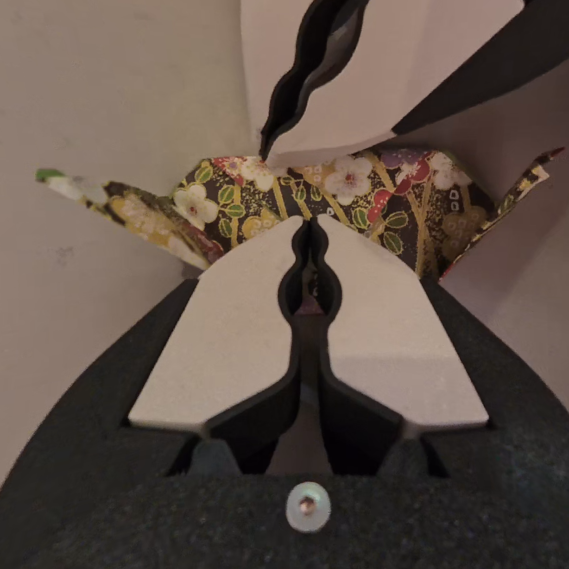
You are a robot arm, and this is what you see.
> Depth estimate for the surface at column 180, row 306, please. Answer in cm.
~9.0 cm
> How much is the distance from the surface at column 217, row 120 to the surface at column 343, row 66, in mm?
~66 mm
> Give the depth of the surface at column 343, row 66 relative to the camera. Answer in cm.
~9.6 cm
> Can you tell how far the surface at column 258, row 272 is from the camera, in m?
~0.098 m
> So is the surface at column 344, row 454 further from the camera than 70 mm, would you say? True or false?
True
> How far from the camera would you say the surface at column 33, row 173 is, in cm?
~15.1 cm
